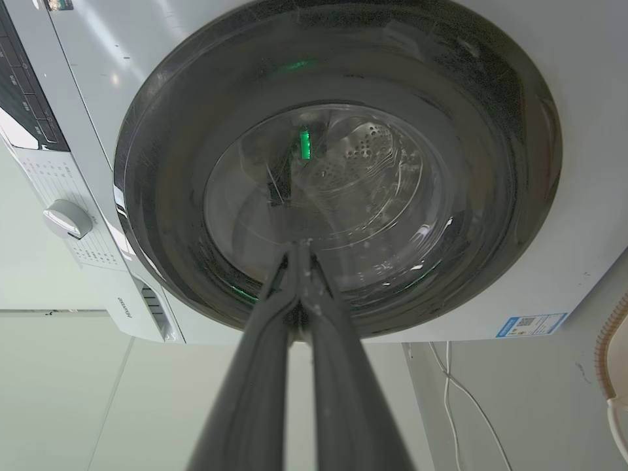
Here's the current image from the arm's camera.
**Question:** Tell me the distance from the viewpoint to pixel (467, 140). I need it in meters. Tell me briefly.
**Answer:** Estimated at 0.328 metres.

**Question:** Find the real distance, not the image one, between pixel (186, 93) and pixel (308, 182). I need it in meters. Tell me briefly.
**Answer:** I get 0.197 metres.

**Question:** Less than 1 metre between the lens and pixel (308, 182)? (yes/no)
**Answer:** yes

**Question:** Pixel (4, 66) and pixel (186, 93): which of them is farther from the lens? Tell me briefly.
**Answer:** That would be pixel (4, 66).

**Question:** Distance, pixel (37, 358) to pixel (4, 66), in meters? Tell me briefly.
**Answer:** About 1.599 metres apart.

